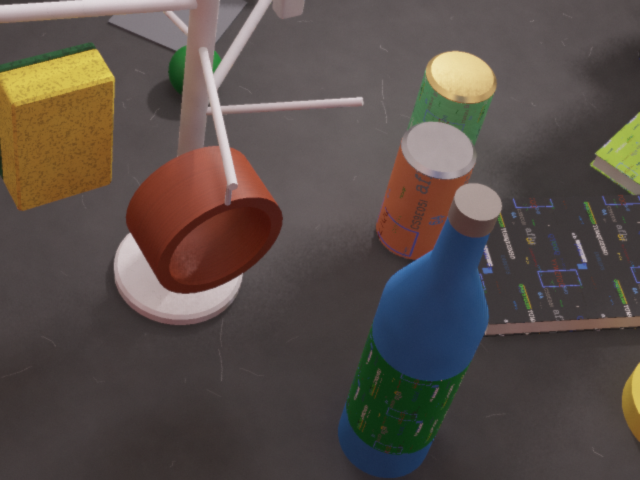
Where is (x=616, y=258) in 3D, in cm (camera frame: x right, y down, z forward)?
(27.6, 1.7, 108.6)

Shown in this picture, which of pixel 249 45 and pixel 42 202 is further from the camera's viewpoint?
pixel 249 45

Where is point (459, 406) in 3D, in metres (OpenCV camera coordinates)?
(0.118, 0.140, 0.984)

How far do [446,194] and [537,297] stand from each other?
132 millimetres

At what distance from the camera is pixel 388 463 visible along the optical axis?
91.3cm

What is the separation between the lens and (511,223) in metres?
1.092

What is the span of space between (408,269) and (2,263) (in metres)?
0.393

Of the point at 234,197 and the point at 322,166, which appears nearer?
the point at 234,197

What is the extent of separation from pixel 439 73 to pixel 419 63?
190mm

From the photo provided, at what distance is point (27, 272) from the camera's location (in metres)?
1.001

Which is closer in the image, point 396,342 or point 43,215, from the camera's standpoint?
point 396,342

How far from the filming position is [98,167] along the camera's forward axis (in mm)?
803

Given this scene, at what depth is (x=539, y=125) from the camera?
1.210m

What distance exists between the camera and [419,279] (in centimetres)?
77.5

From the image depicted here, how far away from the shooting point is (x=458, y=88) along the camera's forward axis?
1046 millimetres

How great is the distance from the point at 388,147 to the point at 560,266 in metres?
0.211

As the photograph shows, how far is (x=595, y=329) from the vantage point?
3.463 ft
